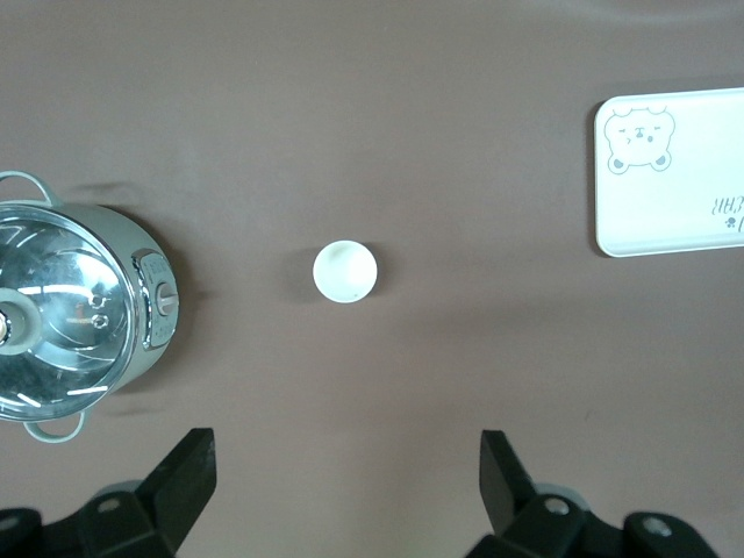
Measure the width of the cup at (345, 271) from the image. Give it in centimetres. 7.8 centimetres
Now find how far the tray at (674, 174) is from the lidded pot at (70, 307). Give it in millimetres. 821 millimetres
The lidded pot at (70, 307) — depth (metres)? 0.537 metres
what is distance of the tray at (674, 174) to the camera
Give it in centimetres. 63.7 centimetres
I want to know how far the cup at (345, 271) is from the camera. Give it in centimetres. 55.9 centimetres
